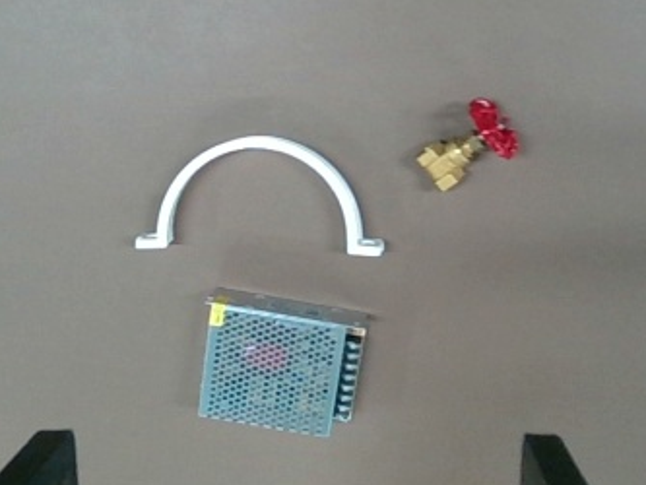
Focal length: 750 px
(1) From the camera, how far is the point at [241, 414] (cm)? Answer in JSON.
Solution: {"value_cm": 64.0}
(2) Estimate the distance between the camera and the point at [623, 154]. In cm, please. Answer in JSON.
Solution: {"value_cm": 58.4}
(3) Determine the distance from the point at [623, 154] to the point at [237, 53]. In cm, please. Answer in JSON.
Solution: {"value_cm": 31.7}
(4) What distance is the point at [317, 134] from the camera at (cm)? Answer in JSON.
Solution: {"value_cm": 60.2}
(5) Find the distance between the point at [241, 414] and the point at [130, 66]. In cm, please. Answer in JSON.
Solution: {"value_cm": 29.9}
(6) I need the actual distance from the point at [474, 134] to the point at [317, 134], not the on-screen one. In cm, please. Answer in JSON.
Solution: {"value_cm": 12.5}
